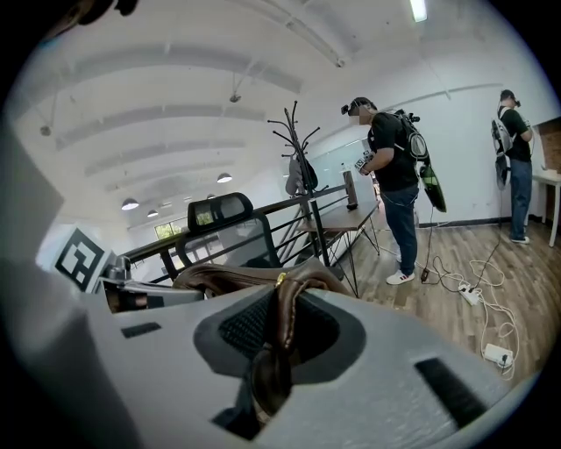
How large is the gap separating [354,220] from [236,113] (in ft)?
13.001

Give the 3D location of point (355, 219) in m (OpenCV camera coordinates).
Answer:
(0.606, -0.013, 0.995)

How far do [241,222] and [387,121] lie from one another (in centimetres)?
122.6

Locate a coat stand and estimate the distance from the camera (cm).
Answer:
[301,159], 93.2 cm

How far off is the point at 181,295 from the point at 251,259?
0.603 metres

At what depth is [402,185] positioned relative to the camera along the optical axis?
73.9cm

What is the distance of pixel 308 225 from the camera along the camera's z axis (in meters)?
1.264

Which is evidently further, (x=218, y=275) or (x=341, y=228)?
(x=341, y=228)

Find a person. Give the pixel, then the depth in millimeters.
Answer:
(395, 184), 779 millimeters

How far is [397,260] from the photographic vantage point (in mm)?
1268

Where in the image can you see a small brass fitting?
(279, 281)

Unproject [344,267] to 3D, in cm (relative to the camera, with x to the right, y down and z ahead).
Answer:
(85.0, 62.2, 160.8)

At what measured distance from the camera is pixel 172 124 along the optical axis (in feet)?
7.613

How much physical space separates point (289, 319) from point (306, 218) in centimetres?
149.7

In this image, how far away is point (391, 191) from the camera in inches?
32.58

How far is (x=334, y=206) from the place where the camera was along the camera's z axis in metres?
2.046

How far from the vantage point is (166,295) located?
0.348 ft

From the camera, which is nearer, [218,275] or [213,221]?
[218,275]

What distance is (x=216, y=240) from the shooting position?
2.074 ft

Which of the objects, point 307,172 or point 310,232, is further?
point 310,232
